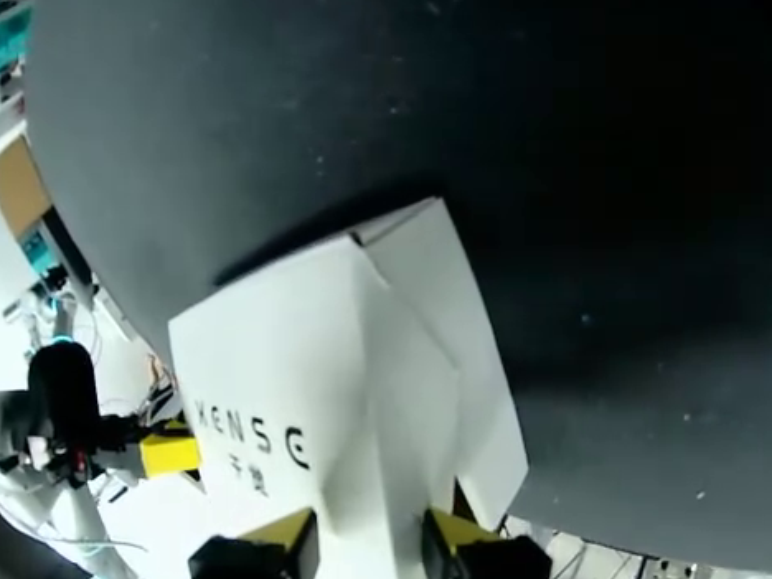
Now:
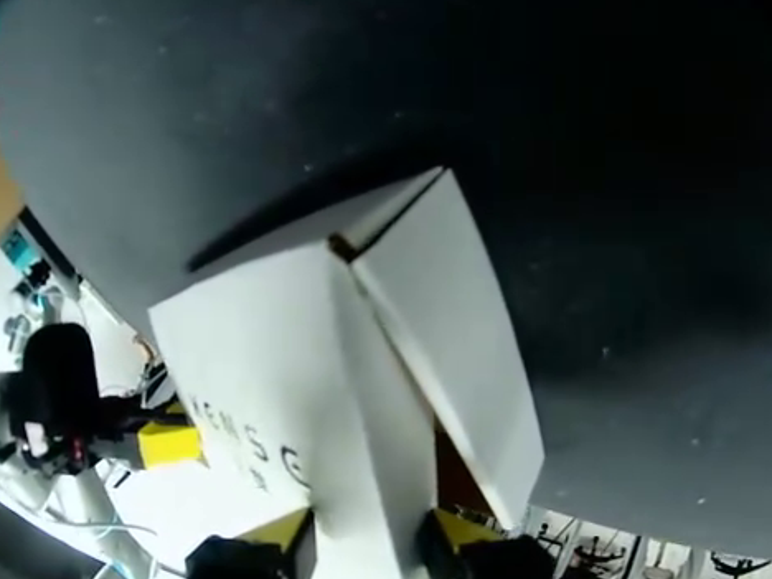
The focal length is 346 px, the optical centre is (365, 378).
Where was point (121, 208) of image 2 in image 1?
[148, 219]
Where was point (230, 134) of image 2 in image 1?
[258, 157]
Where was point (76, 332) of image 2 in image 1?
moved
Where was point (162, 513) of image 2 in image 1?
[153, 531]
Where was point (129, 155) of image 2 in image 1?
[163, 169]
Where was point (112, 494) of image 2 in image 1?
[105, 512]
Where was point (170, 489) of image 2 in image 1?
[161, 508]
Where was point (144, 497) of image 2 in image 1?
[135, 516]
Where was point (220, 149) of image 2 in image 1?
[248, 170]
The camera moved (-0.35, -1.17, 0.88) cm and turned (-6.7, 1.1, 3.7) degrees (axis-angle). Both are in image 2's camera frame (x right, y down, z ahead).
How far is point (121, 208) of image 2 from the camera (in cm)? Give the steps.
Match in image 1: (148, 219)
Lens distortion: too large to triangulate
Depth ≈ 17.3 cm
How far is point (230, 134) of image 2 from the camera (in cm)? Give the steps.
Match in image 1: (258, 157)
Lens distortion: too large to triangulate
Depth ≈ 8.6 cm
